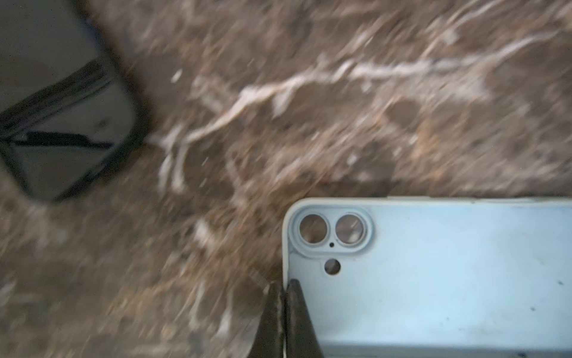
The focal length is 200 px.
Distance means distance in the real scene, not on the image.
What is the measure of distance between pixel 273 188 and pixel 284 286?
0.045 meters

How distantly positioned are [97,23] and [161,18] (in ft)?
0.112

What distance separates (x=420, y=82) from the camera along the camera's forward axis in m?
0.095

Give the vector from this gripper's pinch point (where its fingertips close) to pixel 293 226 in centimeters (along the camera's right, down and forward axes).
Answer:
(0.6, -2.9, 0.5)

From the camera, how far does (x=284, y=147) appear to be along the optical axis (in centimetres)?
10.0

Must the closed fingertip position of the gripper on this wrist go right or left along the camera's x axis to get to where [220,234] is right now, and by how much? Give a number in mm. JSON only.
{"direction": "left", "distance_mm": 31}

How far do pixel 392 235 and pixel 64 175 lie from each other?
166 millimetres

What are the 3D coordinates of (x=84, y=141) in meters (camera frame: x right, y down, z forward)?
(-0.100, -0.017, 0.101)

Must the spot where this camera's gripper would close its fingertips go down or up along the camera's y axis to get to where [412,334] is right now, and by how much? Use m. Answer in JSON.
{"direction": "down", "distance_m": 0.020}

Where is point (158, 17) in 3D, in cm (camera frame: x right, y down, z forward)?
(-6.3, -7.7, 10.2)

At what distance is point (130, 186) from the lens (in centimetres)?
10.5

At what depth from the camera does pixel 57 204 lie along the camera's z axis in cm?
10.8

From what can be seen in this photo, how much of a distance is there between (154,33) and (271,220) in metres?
0.107

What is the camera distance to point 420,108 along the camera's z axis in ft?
0.313

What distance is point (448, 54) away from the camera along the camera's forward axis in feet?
0.309

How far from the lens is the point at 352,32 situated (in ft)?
0.317

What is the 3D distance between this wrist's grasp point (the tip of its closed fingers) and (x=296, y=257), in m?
0.017

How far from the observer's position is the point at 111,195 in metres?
0.106

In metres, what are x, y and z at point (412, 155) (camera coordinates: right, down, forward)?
(0.062, -0.010, 0.096)

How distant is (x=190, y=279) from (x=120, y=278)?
0.039 meters

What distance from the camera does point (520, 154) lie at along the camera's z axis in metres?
0.093

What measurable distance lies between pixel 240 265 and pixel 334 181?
0.062 metres
